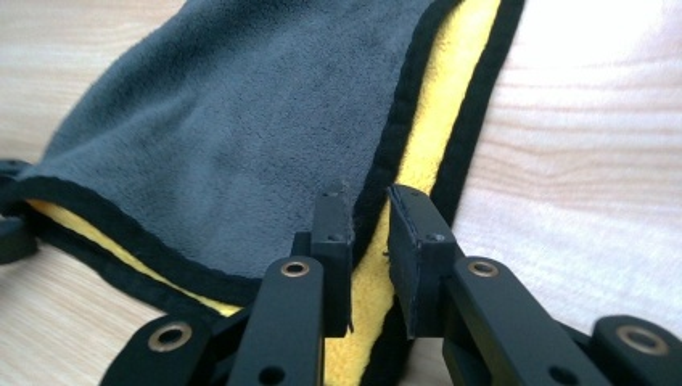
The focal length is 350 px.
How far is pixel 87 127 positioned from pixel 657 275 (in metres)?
0.233

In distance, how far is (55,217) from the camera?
166 mm

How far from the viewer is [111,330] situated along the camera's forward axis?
13.6 cm

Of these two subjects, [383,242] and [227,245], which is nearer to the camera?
[383,242]

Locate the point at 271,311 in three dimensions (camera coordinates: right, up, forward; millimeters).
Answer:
(-12, -20, 58)

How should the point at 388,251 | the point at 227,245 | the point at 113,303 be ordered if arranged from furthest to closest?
the point at 113,303, the point at 227,245, the point at 388,251

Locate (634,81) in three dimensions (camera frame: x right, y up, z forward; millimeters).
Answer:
(104, 39, 123)

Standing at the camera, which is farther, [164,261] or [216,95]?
[216,95]

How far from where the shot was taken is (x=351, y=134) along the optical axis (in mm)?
129

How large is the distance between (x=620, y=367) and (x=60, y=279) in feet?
0.652

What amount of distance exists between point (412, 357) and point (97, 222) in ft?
0.403

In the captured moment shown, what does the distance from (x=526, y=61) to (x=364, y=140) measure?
0.076m

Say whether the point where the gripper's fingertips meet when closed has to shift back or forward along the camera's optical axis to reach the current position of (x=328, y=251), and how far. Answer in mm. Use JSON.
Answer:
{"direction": "back", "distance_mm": 37}

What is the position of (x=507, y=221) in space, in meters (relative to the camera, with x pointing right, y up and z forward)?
(0.054, -0.009, 0.113)

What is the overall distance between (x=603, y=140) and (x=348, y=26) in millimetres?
115

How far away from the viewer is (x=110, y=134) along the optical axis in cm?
16.8

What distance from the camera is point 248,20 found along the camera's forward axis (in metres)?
0.176

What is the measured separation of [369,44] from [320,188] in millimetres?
77

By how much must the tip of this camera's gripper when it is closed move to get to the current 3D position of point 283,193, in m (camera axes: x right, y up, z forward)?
(-0.029, 0.006, 0.012)

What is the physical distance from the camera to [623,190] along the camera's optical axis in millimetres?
107

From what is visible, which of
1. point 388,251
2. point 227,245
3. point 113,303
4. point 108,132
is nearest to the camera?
point 388,251

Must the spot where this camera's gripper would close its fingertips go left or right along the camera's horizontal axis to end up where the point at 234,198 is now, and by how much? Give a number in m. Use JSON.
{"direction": "left", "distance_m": 0.049}

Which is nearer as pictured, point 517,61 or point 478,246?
point 478,246

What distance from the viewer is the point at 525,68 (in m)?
0.138

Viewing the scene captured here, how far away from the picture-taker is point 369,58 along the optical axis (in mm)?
150

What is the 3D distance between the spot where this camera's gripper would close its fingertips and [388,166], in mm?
17

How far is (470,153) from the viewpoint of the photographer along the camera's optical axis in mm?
127
